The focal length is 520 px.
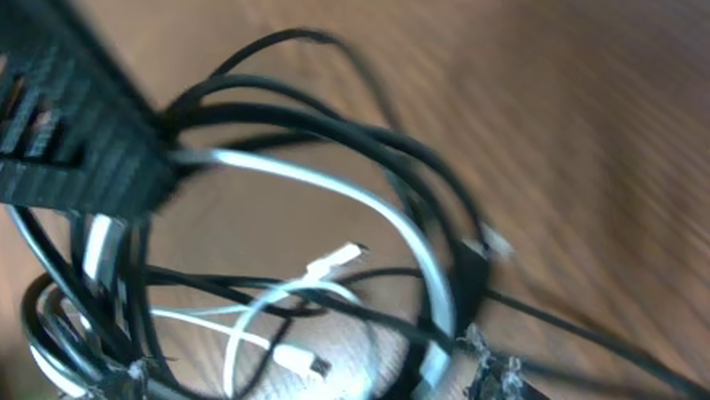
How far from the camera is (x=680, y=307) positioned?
0.27 metres

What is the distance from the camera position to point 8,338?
421 mm

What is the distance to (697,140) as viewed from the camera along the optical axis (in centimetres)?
29.0

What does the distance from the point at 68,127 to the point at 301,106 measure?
30.2 cm

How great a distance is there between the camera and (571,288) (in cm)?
28.5

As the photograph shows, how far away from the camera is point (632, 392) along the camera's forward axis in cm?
26.1

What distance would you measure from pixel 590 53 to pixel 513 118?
0.06 metres

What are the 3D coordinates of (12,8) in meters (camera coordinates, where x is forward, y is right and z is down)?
(0.080, -0.056, -0.031)

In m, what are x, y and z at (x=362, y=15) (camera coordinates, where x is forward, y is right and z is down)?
(0.394, 0.004, -0.135)

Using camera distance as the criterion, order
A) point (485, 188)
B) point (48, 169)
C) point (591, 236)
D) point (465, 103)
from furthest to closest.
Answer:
1. point (465, 103)
2. point (485, 188)
3. point (591, 236)
4. point (48, 169)

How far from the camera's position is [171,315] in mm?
368

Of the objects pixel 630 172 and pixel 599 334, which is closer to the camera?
pixel 599 334

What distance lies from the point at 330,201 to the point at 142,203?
254 mm

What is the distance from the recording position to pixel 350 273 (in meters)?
0.33

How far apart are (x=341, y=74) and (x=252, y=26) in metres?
0.10

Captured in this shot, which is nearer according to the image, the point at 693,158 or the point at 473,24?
the point at 693,158

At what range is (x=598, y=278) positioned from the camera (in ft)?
0.93

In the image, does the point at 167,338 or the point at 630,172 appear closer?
the point at 630,172

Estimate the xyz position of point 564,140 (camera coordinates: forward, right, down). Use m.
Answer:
(0.313, 0.117, -0.033)

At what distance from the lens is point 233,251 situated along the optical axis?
0.37m

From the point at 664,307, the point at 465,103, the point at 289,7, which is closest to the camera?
the point at 664,307

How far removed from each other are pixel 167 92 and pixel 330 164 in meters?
0.18

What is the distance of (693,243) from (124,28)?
487 millimetres
